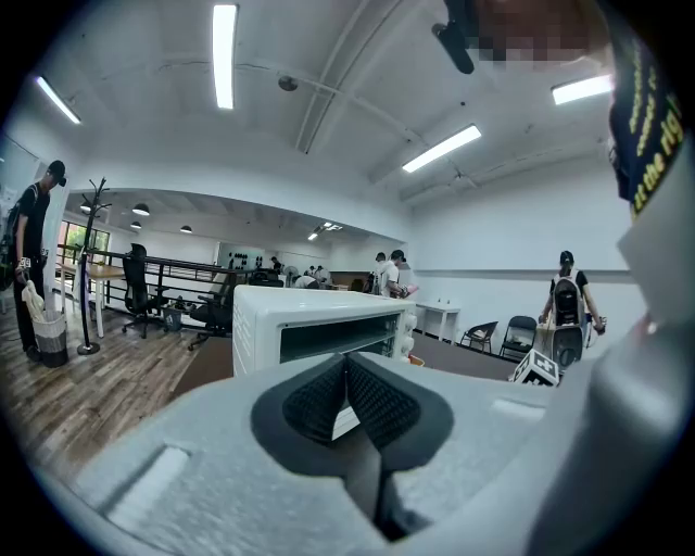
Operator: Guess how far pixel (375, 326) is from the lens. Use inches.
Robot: I'd estimate 18.4 inches.
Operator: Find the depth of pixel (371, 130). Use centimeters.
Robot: About 213.8 centimeters from the camera.
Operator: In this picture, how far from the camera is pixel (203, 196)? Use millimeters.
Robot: Close to 2078 millimeters.
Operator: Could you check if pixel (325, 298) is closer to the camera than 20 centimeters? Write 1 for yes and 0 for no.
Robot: 0
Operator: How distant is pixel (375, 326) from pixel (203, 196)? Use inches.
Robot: Looks like 130.4 inches.
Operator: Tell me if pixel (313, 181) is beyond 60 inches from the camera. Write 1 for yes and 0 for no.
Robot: 1
